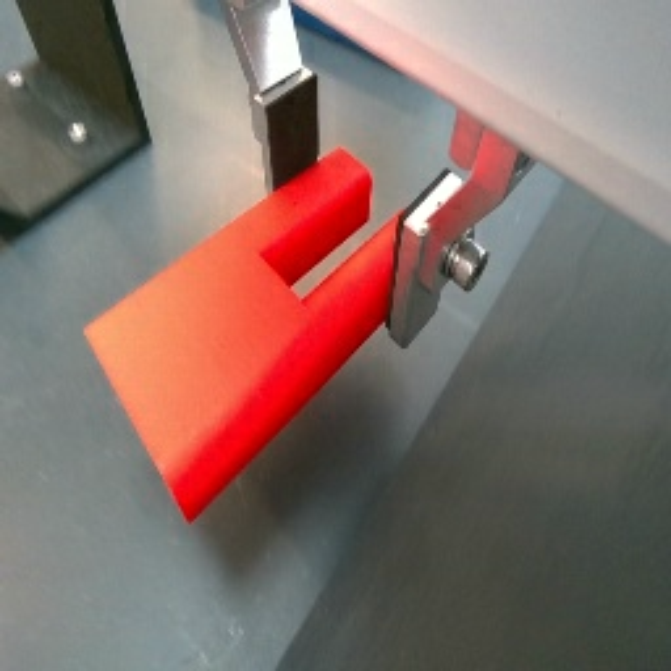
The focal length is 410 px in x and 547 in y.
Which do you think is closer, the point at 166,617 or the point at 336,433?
the point at 166,617

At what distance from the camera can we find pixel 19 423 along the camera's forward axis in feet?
0.529

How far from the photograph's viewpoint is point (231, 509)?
5.73 inches

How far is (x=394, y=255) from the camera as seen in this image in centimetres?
12.5

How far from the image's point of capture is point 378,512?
0.133m

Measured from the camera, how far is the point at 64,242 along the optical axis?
210 mm

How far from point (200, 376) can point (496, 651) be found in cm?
8.5

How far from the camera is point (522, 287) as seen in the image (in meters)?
0.171

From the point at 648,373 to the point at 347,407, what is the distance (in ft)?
0.321

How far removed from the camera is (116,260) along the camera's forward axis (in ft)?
0.667

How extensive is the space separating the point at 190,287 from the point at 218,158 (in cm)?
13.3

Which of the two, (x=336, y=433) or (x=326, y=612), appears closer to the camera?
(x=326, y=612)

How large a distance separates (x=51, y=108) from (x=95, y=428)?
0.185 metres

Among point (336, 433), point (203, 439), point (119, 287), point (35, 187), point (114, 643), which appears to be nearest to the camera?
point (203, 439)

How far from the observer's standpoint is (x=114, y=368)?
115 millimetres

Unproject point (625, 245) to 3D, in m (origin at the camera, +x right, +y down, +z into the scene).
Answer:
(0.105, -0.024, 0.142)

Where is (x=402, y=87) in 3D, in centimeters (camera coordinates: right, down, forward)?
(5.2, -12.9, 28.2)

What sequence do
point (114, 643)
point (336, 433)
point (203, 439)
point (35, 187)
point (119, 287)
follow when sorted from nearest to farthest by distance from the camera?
point (203, 439) < point (114, 643) < point (336, 433) < point (119, 287) < point (35, 187)

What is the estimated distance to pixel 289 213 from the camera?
0.149 meters

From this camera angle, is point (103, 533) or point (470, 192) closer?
point (470, 192)

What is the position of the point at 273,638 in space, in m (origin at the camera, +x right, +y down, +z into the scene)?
(-0.017, 0.071, 0.127)

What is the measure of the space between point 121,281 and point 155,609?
117mm

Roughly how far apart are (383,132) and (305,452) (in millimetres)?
170
